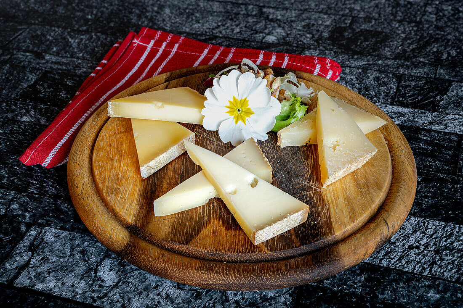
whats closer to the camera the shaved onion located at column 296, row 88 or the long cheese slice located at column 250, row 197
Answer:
The long cheese slice
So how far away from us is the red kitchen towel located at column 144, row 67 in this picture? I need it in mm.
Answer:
Around 586 mm
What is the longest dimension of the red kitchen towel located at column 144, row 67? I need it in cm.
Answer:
Around 32.0 cm
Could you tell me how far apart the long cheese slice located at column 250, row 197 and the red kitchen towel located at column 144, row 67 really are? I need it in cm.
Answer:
Around 25.1 cm
